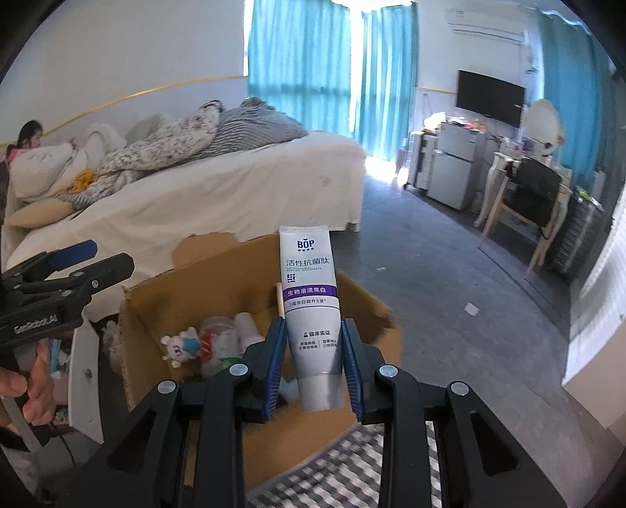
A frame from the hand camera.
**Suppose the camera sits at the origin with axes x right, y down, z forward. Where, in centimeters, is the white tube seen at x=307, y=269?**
(-0.2, 0.3, 12.2)

